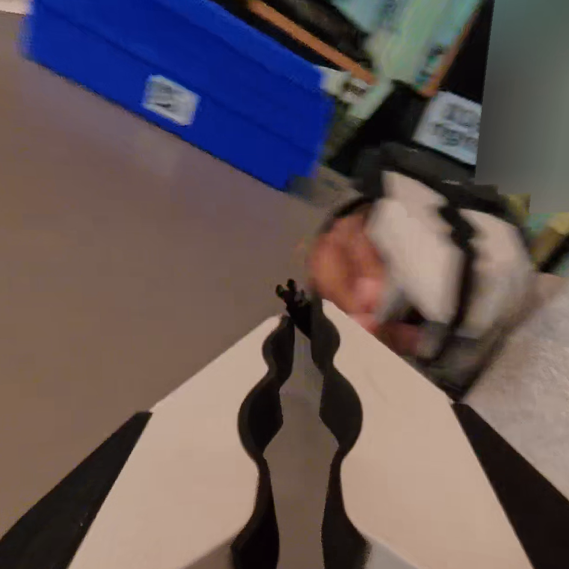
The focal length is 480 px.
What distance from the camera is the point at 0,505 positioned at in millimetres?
150

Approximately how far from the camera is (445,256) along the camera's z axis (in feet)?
0.546

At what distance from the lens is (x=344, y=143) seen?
8.193 ft

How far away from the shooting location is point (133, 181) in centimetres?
39.3

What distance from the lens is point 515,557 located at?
0.199 ft

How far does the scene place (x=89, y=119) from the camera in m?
0.452

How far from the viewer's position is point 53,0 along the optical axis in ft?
1.548

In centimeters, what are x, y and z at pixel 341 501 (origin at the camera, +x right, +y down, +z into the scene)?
(0.9, 3.5, 7.1)

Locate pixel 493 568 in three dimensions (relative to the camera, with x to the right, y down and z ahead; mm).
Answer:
(29, 39, 59)

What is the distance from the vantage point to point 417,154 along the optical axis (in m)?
0.265

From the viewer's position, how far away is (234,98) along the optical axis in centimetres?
50.0
